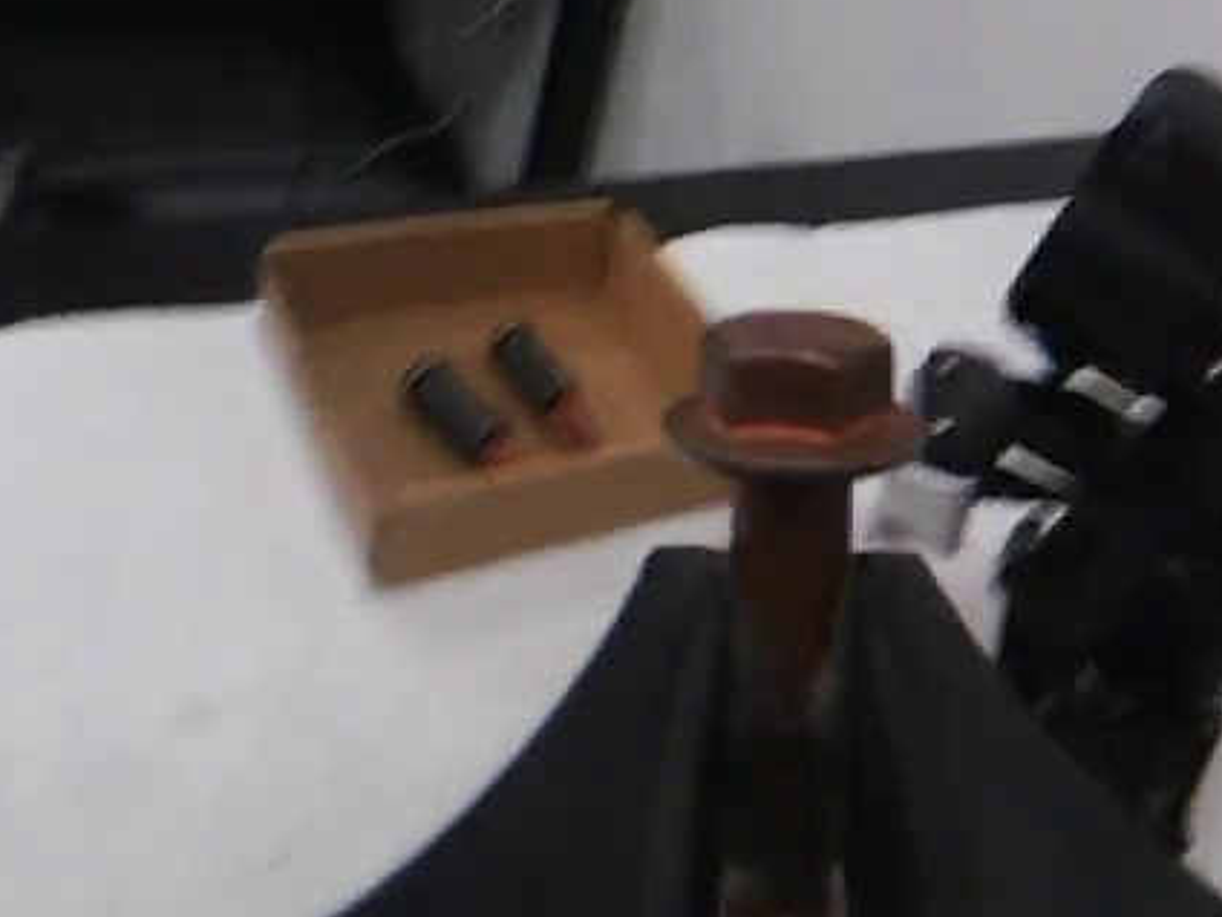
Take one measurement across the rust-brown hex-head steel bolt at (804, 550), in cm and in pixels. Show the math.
True size ≈ 4.5 cm
Opposite edges: (783, 312), (833, 869)
Size in the image = √((833 − 783)² + (869 − 312)²) = 559 px
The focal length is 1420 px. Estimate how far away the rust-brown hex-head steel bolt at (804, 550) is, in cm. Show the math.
Depth = focal length × true size ÷ size in the image = 1420 × 4.5 ÷ 559 = 11.4 cm
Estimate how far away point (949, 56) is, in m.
1.15
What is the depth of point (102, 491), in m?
0.49
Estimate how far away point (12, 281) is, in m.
0.57
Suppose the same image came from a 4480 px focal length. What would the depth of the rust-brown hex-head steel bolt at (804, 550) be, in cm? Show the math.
Depth = focal length × true size ÷ size in the image = 4480 × 4.5 ÷ 559 = 36.1 cm
